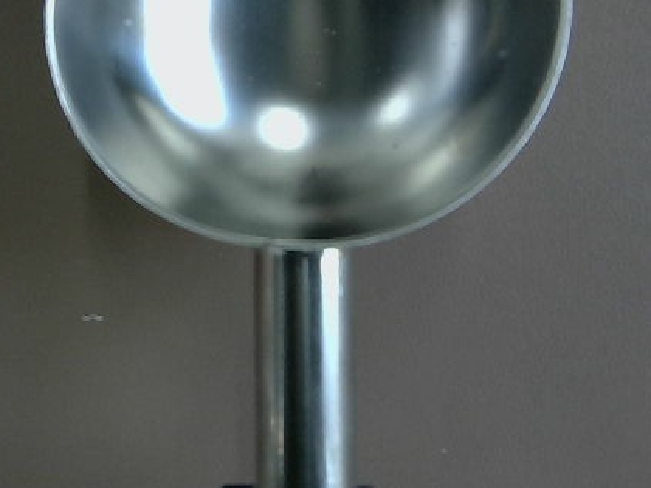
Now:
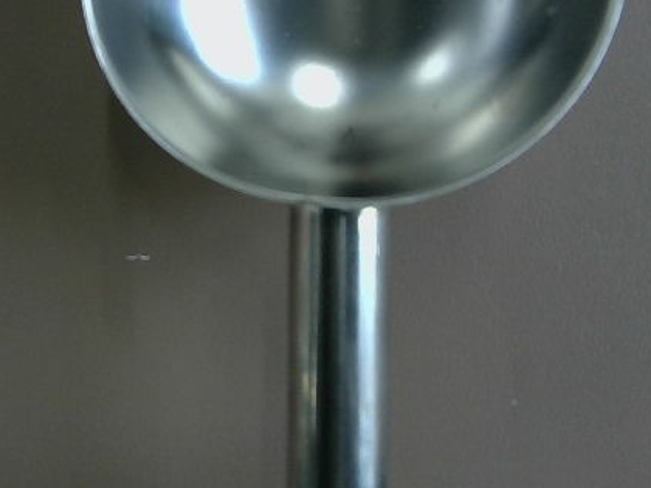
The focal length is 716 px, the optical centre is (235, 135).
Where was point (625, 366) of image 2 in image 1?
[548, 409]
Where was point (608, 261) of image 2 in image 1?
[528, 308]
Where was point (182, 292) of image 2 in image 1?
[127, 344]
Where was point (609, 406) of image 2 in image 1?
[535, 448]
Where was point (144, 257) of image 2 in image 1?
[91, 311]
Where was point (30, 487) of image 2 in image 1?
out of view
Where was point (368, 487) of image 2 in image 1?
out of view
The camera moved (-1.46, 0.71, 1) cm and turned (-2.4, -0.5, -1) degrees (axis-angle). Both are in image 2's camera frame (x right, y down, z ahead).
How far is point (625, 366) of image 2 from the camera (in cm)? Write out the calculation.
Same point in image 1: (548, 409)
Lens distortion: small
With the camera's turn undone = (548, 409) rotated by (2.4, 0.5, 1) degrees = (546, 381)
Parallax in x = 546 - 625 = -79 px
Pixels from centre = 546 - 235 = 311 px
Depth = (focal length · move right - pixels from centre · move ahead) / parallax = (716 · (-1.46) - 311 · 1) / (-79) = (-1045.36 - 311) / (-79) = -1356.36 / (-79) = 17.2 cm
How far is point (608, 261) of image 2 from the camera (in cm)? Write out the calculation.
Same point in image 1: (528, 308)
Lens distortion: small
With the camera's turn undone = (528, 308) rotated by (2.4, 0.5, 1) degrees = (530, 282)
Parallax in x = 530 - 608 = -78 px
Pixels from centre = 530 - 235 = 295 px
Depth = (focal length · move right - pixels from centre · move ahead) / parallax = (716 · (-1.46) - 295 · 1) / (-78) = (-1045.36 - 295) / (-78) = -1340.36 / (-78) = 17.2 cm
